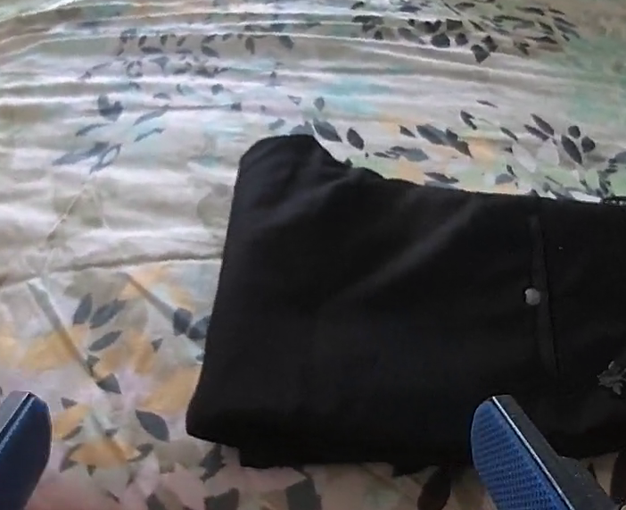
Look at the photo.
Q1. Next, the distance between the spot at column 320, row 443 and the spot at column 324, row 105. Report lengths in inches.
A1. My estimate is 14.8 inches.

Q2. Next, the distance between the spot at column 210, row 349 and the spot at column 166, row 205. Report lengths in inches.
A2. My estimate is 7.4 inches.

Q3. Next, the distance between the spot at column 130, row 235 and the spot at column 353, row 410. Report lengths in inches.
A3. My estimate is 9.4 inches.

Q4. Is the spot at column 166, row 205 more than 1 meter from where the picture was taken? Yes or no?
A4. No

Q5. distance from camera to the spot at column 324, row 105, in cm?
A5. I'd say 55.7 centimeters.

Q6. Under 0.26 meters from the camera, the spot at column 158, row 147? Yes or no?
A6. No

